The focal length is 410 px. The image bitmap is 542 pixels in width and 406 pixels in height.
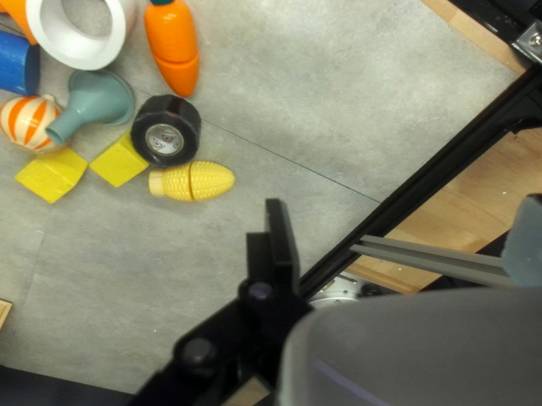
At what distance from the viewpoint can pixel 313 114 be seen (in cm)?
35.6

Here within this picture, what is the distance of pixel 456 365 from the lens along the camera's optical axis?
0.07 metres

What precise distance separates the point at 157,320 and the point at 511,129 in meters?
0.50

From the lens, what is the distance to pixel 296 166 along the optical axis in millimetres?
395

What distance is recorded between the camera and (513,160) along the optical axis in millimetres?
387

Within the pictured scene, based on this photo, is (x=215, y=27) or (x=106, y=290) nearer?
(x=215, y=27)

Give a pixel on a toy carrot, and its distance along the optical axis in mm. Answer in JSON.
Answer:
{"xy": [174, 49], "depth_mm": 283}

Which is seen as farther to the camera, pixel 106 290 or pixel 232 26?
pixel 106 290

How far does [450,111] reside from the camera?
1.162 ft

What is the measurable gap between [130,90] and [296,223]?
0.719ft

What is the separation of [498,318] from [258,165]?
1.067 feet

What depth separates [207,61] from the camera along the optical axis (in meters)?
0.32

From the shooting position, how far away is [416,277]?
0.50 meters

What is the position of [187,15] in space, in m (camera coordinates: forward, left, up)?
(0.276, 0.057, 0.128)

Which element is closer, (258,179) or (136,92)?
(136,92)

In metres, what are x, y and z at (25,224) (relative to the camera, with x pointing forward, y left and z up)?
(0.452, 0.282, -0.025)

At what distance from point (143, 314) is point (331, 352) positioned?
563 mm

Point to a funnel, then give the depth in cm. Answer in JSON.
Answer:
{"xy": [96, 102], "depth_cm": 31.8}

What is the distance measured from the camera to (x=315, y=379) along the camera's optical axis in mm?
69
